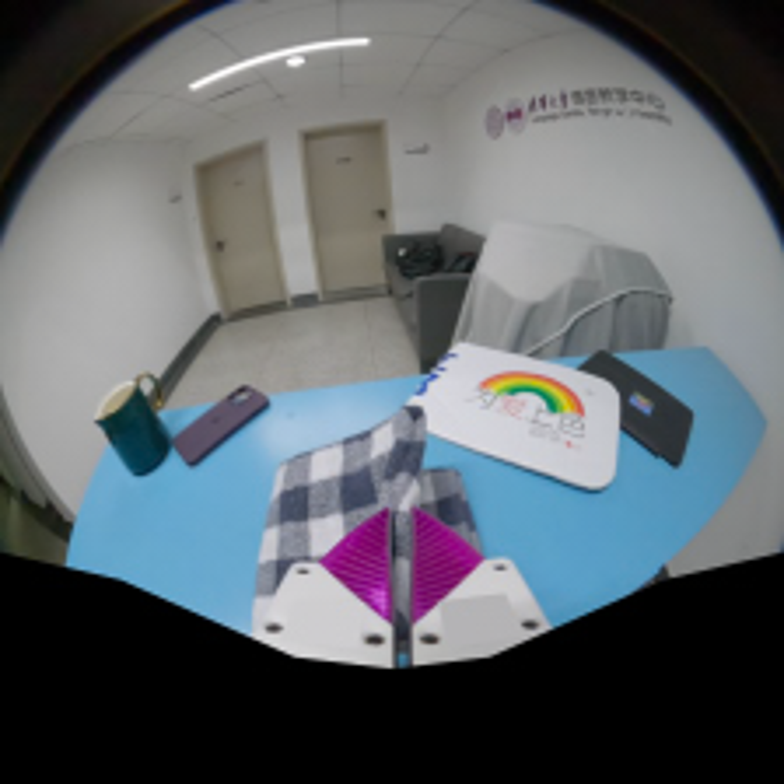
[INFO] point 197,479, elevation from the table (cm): 0
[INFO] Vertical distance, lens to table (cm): 28
